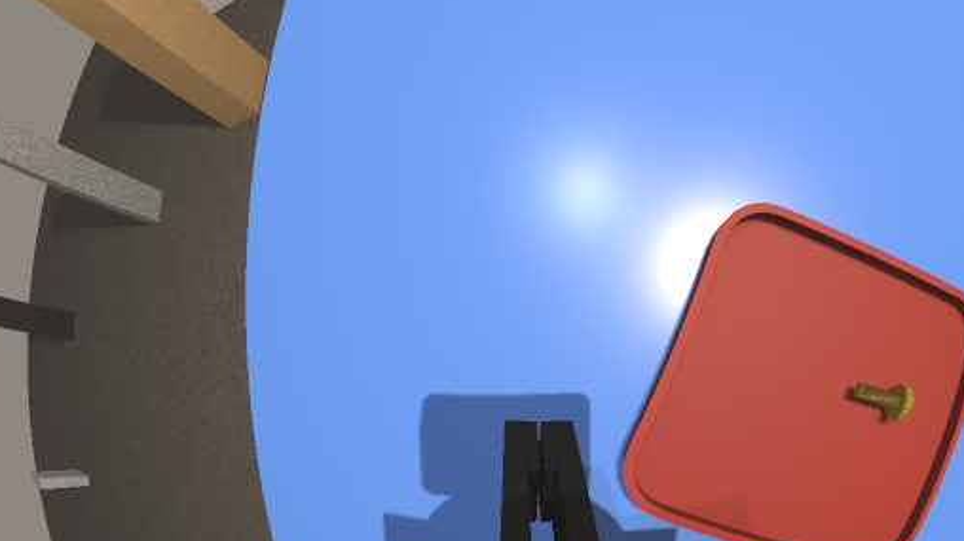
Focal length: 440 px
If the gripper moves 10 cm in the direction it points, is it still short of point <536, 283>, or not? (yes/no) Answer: no
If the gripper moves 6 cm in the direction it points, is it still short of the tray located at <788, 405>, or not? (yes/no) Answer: no
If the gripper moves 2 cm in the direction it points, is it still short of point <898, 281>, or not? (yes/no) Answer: yes
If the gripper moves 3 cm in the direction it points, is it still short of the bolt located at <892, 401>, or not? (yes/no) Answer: no
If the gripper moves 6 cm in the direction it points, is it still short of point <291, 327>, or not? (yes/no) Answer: yes
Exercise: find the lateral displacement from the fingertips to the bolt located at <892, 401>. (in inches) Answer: right by 5.3 in
